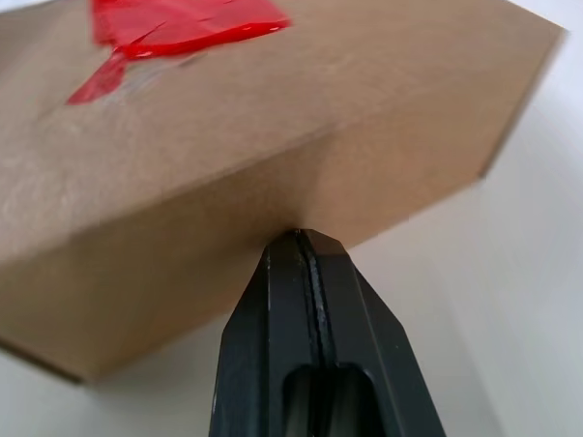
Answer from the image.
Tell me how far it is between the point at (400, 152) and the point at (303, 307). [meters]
0.048 m.
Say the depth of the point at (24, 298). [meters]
0.064 m.
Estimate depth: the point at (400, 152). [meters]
0.092 m.
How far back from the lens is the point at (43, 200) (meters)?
0.064 m.
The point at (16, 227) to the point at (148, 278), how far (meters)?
0.025 m.
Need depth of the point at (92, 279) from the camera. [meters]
0.070 m.
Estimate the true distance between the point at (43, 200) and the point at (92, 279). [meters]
0.017 m.
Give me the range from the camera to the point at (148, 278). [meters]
0.077 m.
